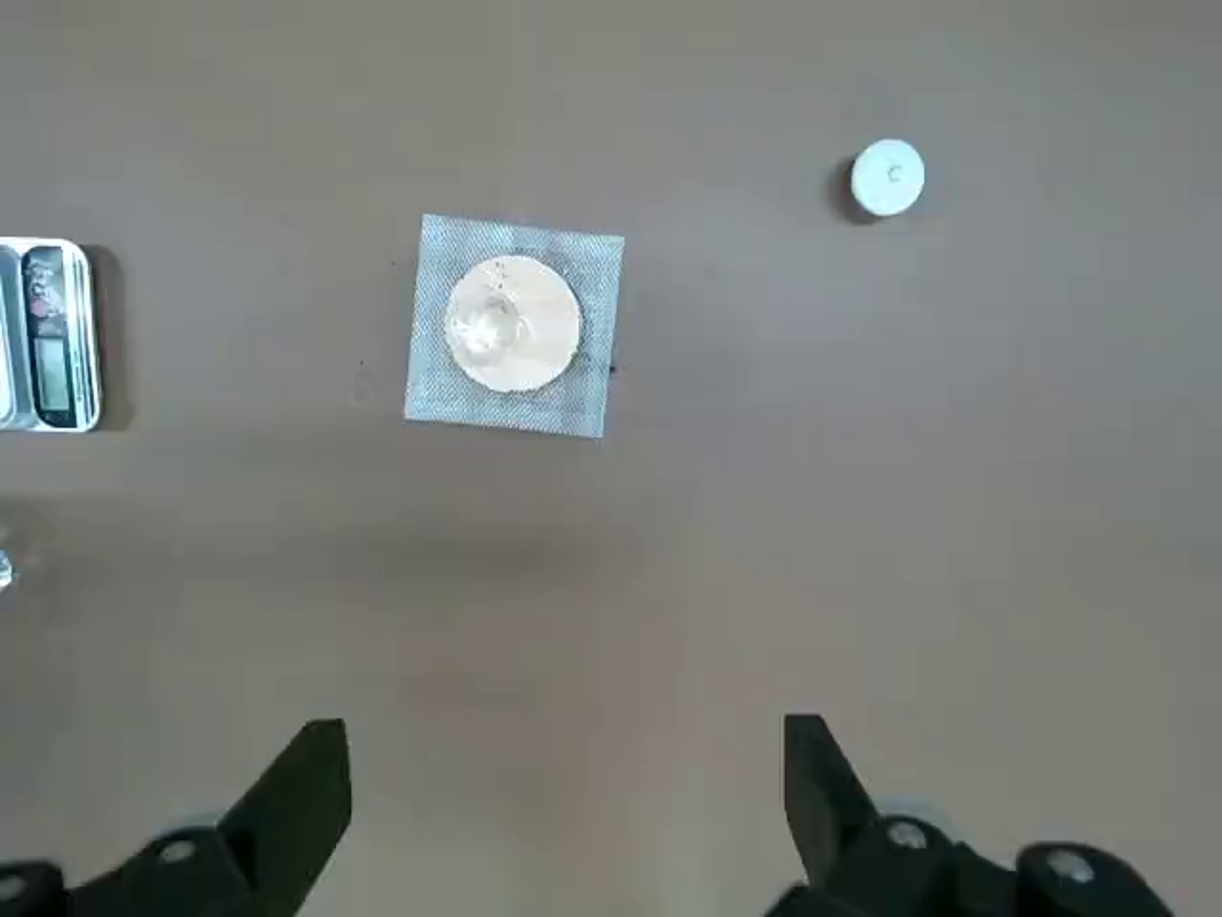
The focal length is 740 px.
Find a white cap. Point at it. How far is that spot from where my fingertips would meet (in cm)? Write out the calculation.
Where the fingertips would meet: pixel (573, 721), depth ~ 15.6 cm
White cap: pixel (888, 170), depth ~ 52.3 cm
Ahead = object depth - fingertip depth = 52.3 - 15.6 = 36.7 cm
Right of the fingertips ~ 20.4 cm
Down from the fingertips ~ -26.2 cm
Total distance = sqrt(ahead**2 + right**2 + down**2) = sqrt(36.7**2 + 20.4**2 + (-26.2)**2) = 49.5 cm
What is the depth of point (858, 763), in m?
0.634
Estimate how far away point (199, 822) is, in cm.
65.5
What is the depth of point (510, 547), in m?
0.612
